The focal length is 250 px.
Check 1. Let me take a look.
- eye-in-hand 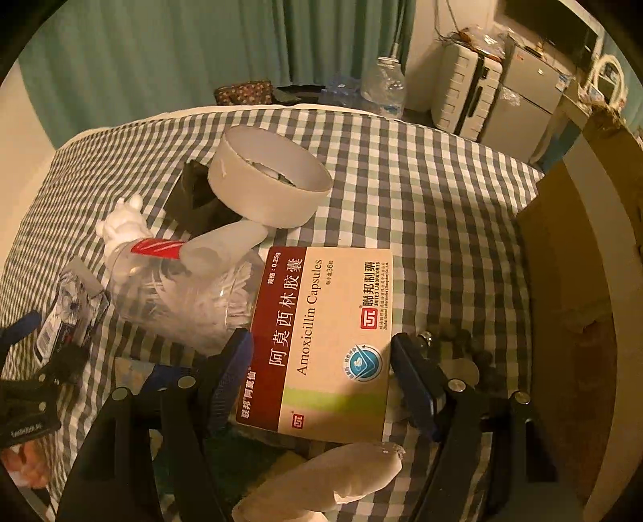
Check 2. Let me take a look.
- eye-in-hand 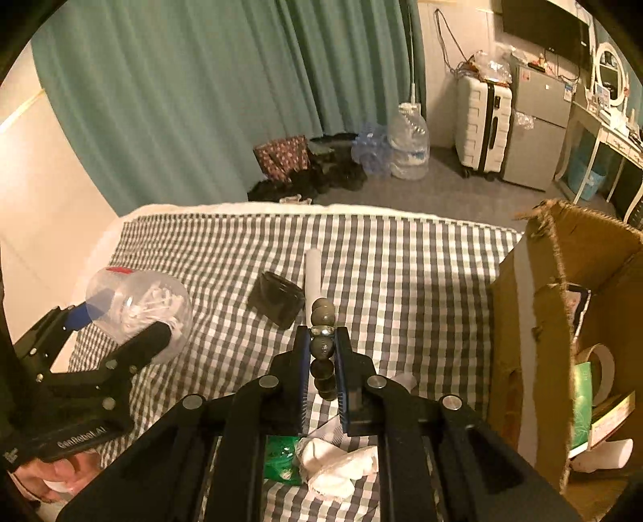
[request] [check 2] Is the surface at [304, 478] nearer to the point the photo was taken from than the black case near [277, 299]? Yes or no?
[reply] Yes
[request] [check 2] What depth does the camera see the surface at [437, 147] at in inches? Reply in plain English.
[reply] I'd say 60.8 inches.
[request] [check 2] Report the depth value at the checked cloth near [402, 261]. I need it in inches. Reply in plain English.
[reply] 12.3 inches or so.
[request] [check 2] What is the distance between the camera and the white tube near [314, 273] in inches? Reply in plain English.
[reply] Maybe 12.9 inches.
